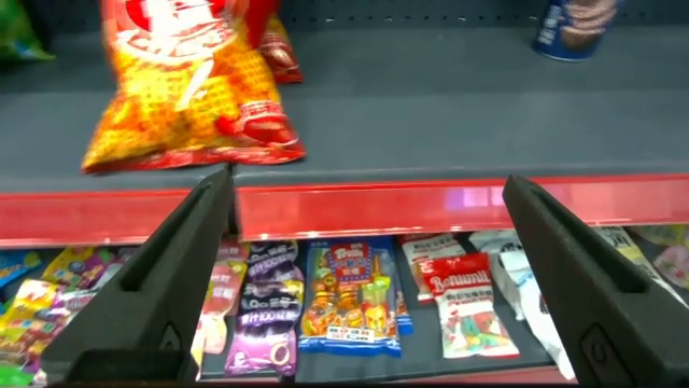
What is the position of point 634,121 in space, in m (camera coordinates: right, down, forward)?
(0.254, -0.073, 0.312)

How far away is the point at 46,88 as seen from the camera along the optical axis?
0.35 meters

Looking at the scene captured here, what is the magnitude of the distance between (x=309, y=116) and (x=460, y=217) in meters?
0.15

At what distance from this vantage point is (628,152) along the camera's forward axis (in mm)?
277

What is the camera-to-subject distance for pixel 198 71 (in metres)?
0.23

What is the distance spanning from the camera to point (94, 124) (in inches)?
11.91

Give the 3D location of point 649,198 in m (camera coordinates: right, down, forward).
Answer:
(0.225, -0.004, 0.264)

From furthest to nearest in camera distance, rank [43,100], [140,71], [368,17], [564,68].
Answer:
[368,17]
[564,68]
[43,100]
[140,71]

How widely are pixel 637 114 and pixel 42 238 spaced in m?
0.50

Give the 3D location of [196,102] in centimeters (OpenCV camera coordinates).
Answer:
(-9.6, -6.5, 22.9)

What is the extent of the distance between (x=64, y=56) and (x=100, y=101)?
0.13 metres

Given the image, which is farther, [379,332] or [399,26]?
[379,332]

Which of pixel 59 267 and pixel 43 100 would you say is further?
pixel 59 267

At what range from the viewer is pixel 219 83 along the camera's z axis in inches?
9.16

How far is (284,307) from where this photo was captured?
0.59m

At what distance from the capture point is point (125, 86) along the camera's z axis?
0.23 m

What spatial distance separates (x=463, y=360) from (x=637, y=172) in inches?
15.52

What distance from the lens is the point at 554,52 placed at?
0.40 metres

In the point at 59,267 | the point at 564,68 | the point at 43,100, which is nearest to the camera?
the point at 43,100

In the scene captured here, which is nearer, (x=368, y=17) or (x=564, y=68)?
(x=564, y=68)

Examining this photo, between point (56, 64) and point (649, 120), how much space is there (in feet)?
1.93

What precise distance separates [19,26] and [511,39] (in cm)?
55.5

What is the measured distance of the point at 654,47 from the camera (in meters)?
0.43
